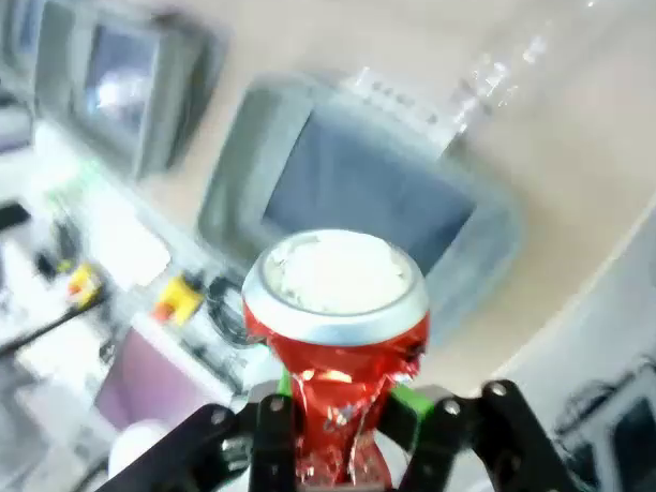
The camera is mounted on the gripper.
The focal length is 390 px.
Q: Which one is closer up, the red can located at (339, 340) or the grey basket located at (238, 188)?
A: red can
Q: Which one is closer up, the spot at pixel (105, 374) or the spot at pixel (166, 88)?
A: spot at pixel (166, 88)
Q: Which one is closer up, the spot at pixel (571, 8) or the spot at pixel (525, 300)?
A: spot at pixel (571, 8)
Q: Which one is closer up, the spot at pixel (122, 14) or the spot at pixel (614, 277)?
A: spot at pixel (122, 14)
